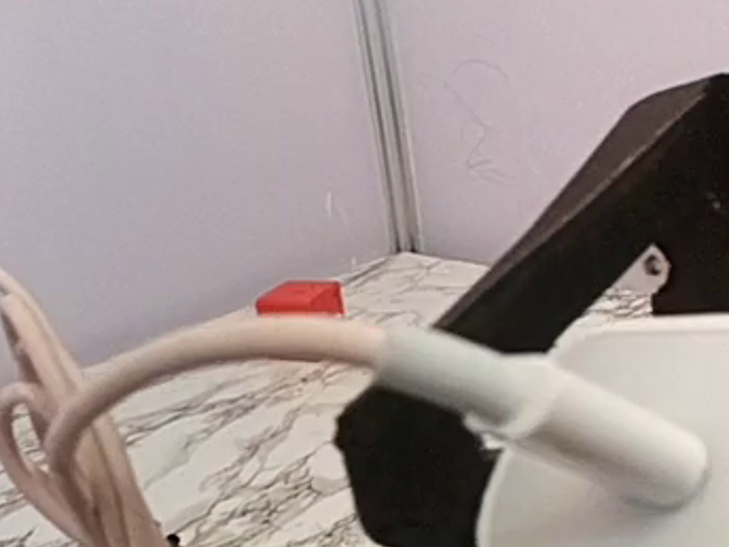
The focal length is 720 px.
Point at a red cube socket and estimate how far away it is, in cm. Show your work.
Location: (295, 295)
Endpoints: (261, 297), (342, 297)
Size in the image = 342 - 261 = 81 px
True size ≈ 7.4 cm
Depth = focal length × true size / size in the image = 720 × 7.4 / 81 = 65.8 cm
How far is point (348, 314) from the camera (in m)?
0.755
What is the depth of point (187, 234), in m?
0.811
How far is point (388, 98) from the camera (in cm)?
92.0
